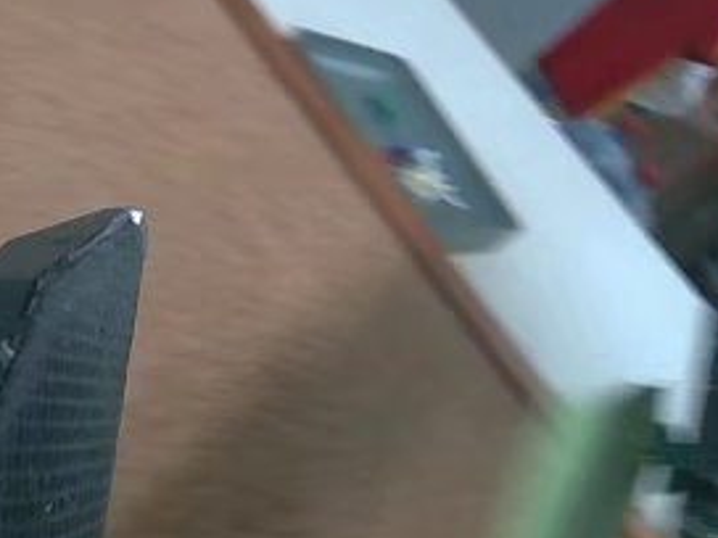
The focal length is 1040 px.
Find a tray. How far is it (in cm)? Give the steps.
Location: (413, 138)
Edges: (337, 37), (495, 246)
Span in the image = sqrt((495 - 337)^2 + (246 - 37)^2) = 262 px
Real span: about 10.1 cm
Distance from the camera = focal length * real span / span in the image = 1040 * 10.1 / 262 = 40.1 cm
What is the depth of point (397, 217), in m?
0.318
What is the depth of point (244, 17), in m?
0.329
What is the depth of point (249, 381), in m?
0.215
